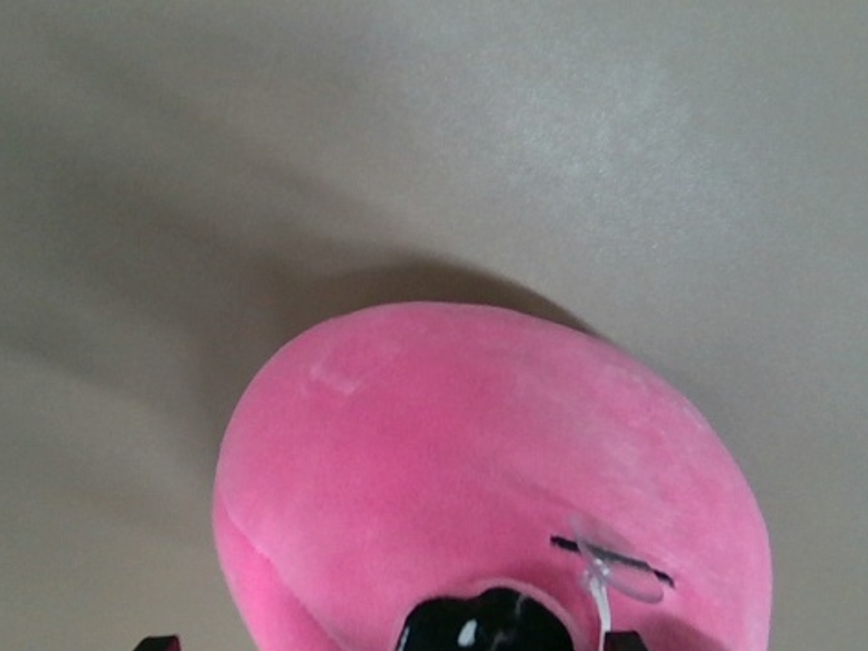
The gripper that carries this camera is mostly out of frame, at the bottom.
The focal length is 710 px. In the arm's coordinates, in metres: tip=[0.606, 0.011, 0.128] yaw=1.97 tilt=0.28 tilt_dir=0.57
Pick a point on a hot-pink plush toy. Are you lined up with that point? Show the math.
Hot-pink plush toy: pixel (464, 491)
Going straight down, the gripper lands at: (395, 644)
Gap right in the picture ≈ 0.018 m
Gap up in the picture ≈ 0.023 m
Picture right, in the arm's axes = (cos(yaw), sin(yaw)) = (cos(1.97), sin(1.97)) = (-0.389, 0.921)
Picture up, in the arm's axes = (-sin(yaw), cos(yaw)) = (-0.921, -0.389)
Move = gap right × picture right + gap up × picture up = 0.018 × (-0.389, 0.921) + 0.023 × (-0.921, -0.389) = (-0.028, 0.008) m
New position = tip + move = (0.606, 0.011) + (-0.028, 0.008) = (0.578, 0.019) m
Distance to move = √((-0.028)² + 0.008²) = 0.029 m
Lined up (within 0.02 m)? 0.029 ≥ 0.02, so no
